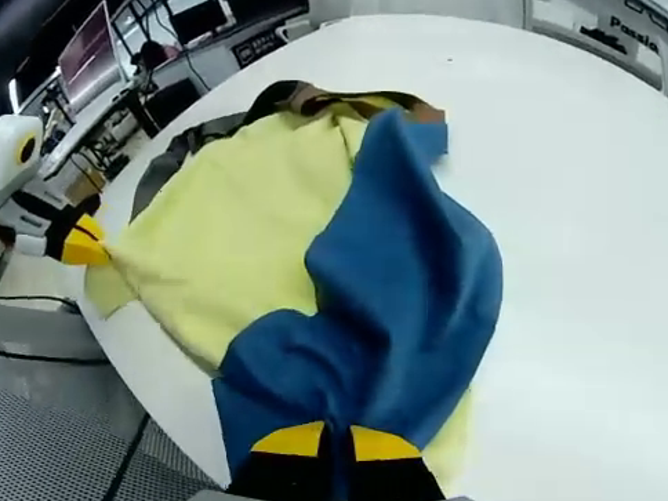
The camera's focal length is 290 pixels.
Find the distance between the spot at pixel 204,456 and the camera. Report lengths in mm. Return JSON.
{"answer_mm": 131}

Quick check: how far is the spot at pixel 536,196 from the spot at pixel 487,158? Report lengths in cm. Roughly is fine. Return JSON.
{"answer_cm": 6}

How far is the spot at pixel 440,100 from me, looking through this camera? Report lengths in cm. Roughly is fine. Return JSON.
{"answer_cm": 30}

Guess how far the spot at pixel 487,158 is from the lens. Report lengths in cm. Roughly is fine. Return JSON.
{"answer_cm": 22}

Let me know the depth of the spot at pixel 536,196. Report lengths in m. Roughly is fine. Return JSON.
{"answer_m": 0.19}

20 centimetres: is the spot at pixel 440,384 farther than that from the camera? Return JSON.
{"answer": false}

